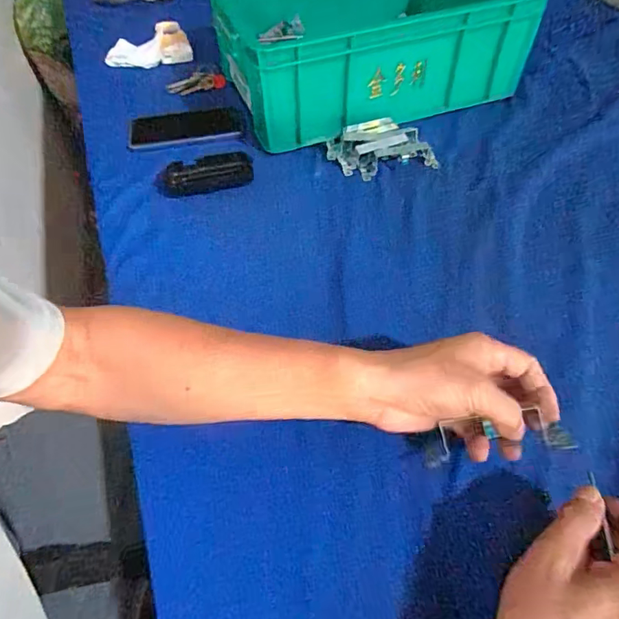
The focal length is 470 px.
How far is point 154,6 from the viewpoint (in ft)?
3.184

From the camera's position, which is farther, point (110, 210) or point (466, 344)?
point (110, 210)

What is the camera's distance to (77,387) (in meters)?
0.336

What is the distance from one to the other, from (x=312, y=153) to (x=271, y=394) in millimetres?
393

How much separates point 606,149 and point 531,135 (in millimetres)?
95

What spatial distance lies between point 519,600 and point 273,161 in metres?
0.528

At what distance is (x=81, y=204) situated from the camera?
140.4 centimetres

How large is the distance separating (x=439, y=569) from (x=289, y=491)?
129mm

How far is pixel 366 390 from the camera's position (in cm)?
33.6

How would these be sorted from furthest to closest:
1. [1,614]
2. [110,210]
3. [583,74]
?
1. [583,74]
2. [110,210]
3. [1,614]

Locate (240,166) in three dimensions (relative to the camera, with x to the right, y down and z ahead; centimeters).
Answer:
(-9.2, -19.0, 61.2)

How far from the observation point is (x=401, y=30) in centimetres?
55.2

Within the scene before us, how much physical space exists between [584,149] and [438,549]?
0.551 metres

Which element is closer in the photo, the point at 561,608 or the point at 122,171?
the point at 561,608

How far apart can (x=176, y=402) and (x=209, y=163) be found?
0.376 meters

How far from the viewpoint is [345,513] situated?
1.277 feet

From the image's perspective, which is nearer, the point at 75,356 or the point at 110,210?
the point at 75,356

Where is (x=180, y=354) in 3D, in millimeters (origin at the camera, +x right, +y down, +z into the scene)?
(-95, 33, 342)

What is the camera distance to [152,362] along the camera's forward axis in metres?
0.338

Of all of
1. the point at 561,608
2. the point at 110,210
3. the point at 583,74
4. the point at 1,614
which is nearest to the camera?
the point at 561,608

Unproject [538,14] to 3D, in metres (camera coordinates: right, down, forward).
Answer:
(0.304, -0.393, 0.611)

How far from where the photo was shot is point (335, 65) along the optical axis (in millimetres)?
568

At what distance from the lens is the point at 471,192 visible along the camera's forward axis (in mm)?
610
